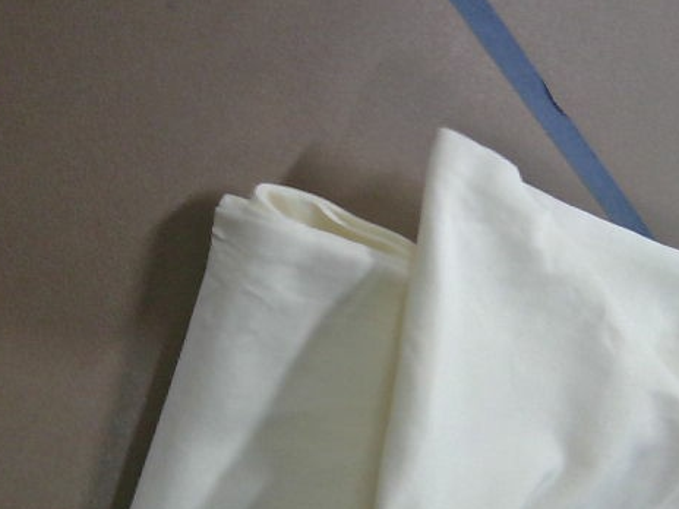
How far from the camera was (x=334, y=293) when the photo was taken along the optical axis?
0.178 metres

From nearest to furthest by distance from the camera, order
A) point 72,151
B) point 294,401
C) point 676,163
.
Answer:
point 72,151
point 294,401
point 676,163

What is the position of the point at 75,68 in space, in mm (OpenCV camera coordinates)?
(-62, -44, 158)

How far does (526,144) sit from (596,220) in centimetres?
3.4

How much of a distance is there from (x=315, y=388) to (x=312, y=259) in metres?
0.035

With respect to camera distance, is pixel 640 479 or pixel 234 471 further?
pixel 640 479

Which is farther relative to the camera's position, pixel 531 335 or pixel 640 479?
pixel 640 479

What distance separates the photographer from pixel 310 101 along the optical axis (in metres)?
0.184

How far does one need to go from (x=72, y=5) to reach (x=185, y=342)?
0.087 metres

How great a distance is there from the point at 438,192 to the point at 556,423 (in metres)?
0.081

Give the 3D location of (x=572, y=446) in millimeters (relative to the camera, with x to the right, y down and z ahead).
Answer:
(70, 58, 206)

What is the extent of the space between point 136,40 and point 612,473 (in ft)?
0.615

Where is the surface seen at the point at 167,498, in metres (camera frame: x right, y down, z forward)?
(-0.044, 0.062, 0.173)

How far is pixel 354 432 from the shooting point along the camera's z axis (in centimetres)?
18.0

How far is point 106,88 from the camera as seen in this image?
16.1 centimetres

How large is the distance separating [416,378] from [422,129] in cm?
7.4

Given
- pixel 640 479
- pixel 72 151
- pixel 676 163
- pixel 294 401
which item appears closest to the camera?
pixel 72 151

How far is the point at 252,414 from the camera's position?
17.9 cm

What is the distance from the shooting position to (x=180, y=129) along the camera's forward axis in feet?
0.559

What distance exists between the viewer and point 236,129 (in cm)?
17.7

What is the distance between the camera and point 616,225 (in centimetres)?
24.1

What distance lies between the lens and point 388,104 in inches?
7.67

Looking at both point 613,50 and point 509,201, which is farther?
point 613,50
